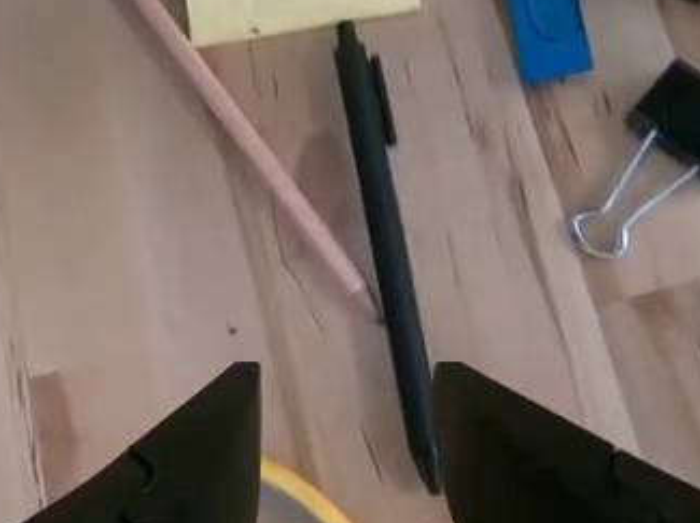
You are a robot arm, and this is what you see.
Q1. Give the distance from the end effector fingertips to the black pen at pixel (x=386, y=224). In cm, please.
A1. 10.4

